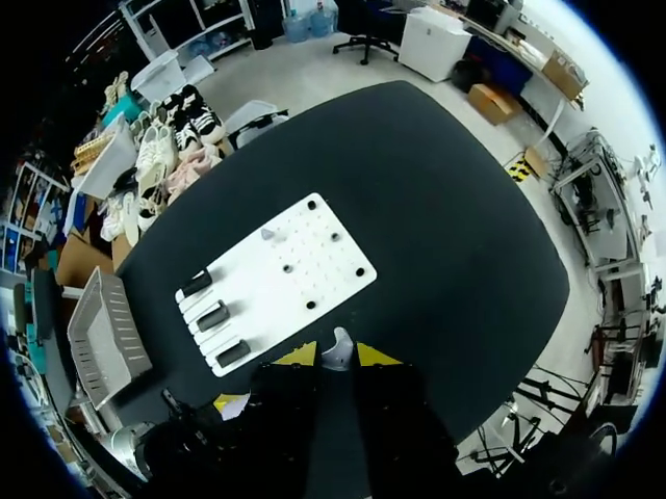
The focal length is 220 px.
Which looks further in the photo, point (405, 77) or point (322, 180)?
point (405, 77)

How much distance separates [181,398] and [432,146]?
2.213 feet

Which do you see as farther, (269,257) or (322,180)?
(322,180)

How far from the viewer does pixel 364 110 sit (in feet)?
1.199

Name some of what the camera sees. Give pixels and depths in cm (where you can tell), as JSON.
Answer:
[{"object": "small pale earbud", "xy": [335, 348]}, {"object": "board", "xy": [303, 265], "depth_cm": 30.4}]

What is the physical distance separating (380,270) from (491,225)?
9.05 inches

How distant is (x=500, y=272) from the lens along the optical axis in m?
0.307

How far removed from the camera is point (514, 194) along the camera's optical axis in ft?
1.092

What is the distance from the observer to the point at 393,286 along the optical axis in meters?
0.305

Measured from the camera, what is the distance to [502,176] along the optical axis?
340mm

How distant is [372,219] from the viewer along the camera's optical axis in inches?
12.69

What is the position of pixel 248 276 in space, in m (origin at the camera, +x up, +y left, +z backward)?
(-0.022, 0.131, -0.302)

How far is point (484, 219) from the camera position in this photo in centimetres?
32.3

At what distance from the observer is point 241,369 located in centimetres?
28.4

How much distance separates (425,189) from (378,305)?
20.4cm

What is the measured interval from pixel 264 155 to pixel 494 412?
2.133 feet

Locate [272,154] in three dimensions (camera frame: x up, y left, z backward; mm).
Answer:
(191, 117, -347)

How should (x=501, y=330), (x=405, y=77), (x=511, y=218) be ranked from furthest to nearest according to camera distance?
(x=405, y=77) → (x=511, y=218) → (x=501, y=330)
